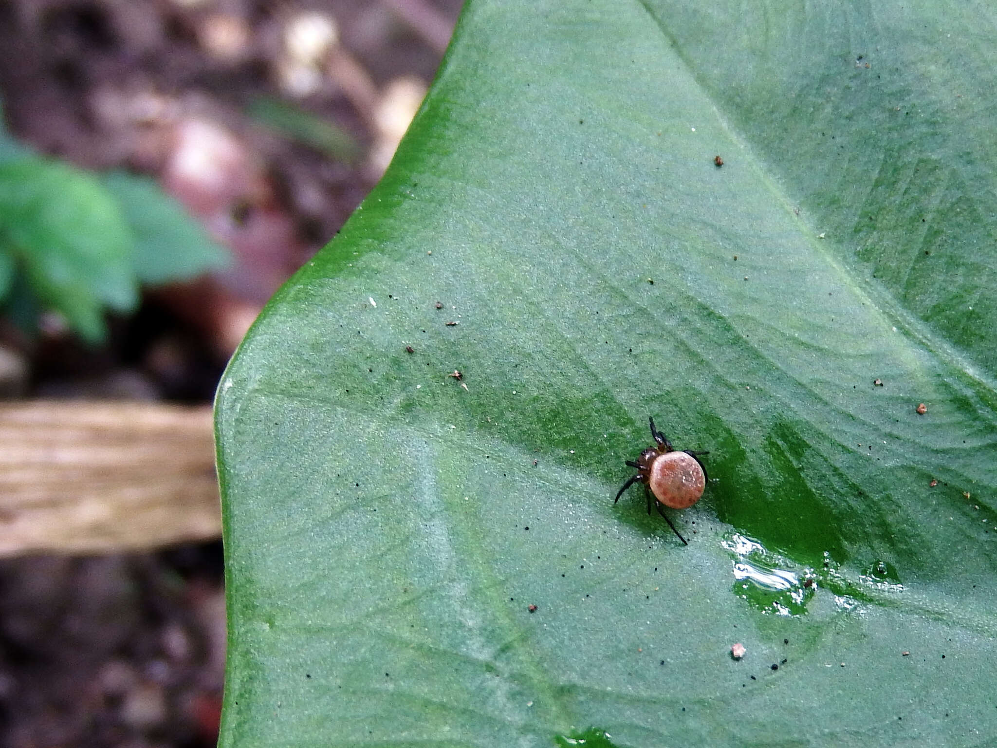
Judging by eye, the small spider at pixel (668, 476) is 76 millimeters from the camera.
Judging by eye, the green leaf at pixel (162, 233) is 132 millimeters from the camera.
Judging by eye, the point at (969, 63) is 83 millimeters from the camera.
